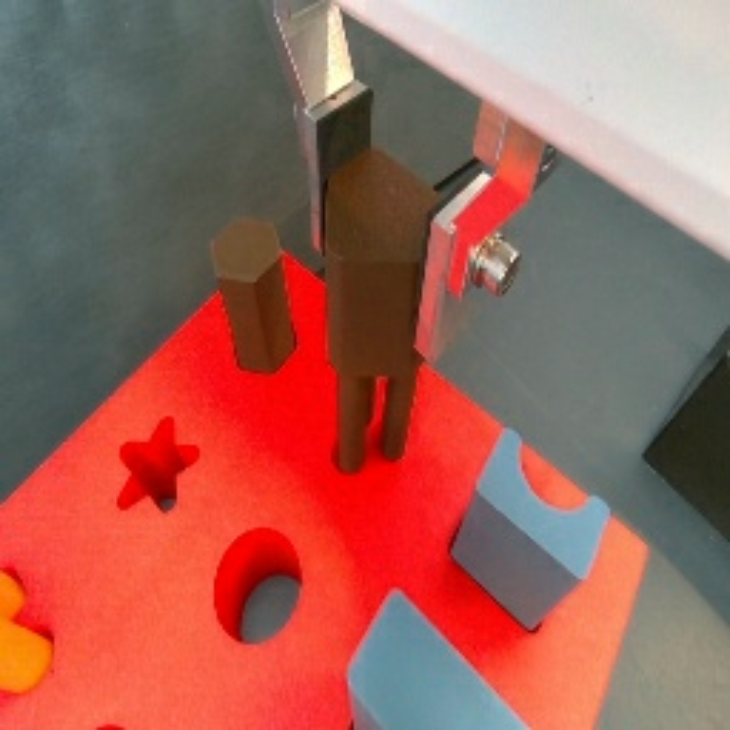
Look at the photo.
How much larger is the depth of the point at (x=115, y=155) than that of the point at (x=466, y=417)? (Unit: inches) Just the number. 1.5
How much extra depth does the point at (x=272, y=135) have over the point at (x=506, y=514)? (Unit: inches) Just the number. 6.1
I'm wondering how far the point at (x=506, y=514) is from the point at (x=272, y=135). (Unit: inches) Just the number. 9.5
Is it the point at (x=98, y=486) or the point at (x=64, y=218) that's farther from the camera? point at (x=64, y=218)
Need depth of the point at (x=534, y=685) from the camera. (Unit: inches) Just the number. 6.5
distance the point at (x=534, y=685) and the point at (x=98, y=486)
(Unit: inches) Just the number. 7.6
